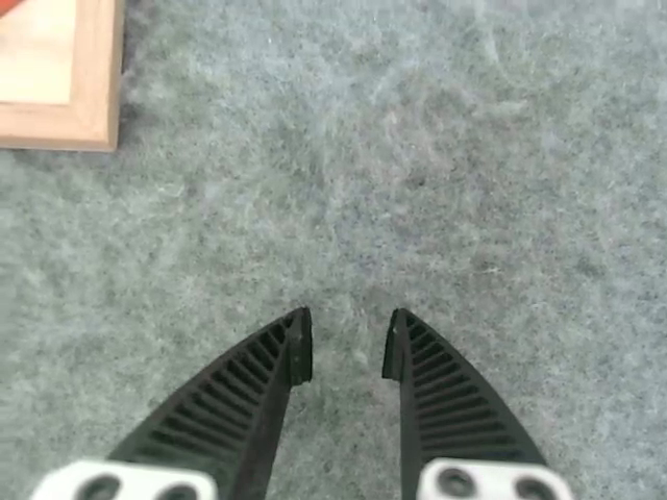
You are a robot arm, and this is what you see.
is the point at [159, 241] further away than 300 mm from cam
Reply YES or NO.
NO.
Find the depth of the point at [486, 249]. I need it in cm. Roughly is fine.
~15 cm.
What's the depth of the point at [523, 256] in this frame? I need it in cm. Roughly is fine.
~16 cm.
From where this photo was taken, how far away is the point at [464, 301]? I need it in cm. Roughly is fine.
~15 cm.
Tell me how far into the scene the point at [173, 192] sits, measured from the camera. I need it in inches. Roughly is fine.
~5 in.
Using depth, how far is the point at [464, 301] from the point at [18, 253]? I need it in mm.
~131 mm.
